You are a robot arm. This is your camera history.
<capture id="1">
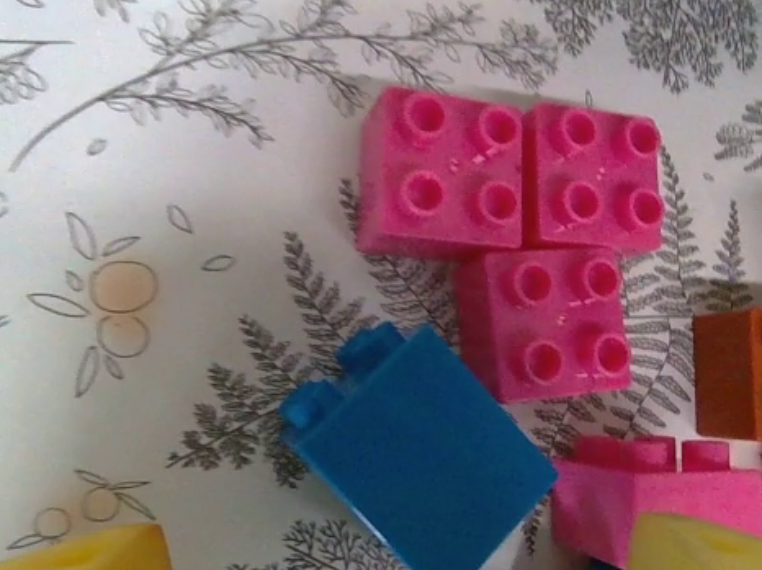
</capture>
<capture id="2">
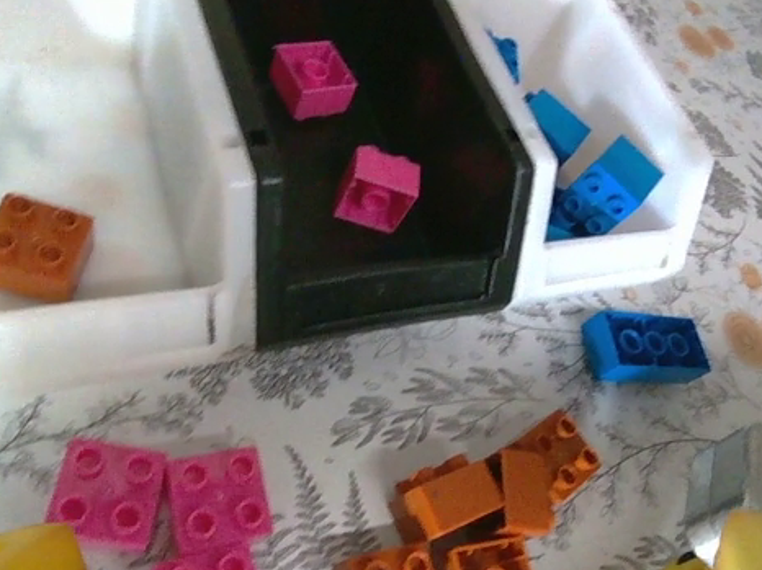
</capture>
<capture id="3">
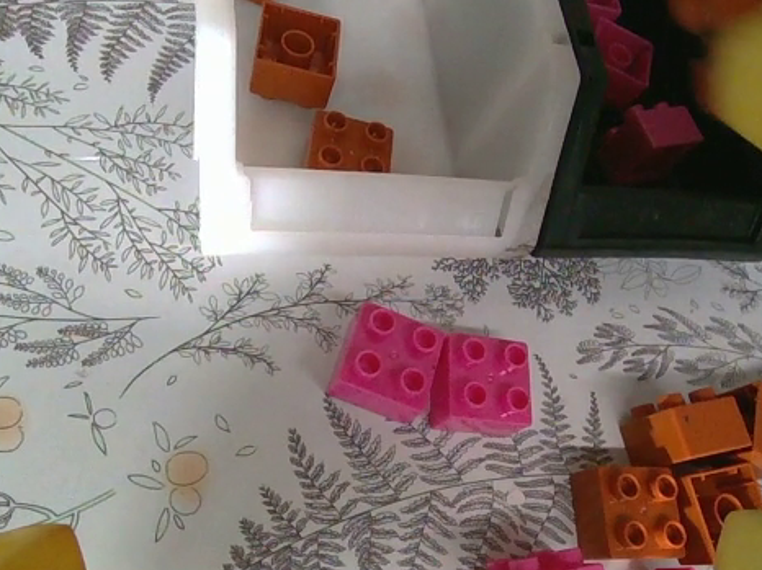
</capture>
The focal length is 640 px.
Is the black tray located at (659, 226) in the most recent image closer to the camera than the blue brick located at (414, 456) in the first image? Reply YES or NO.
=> NO.
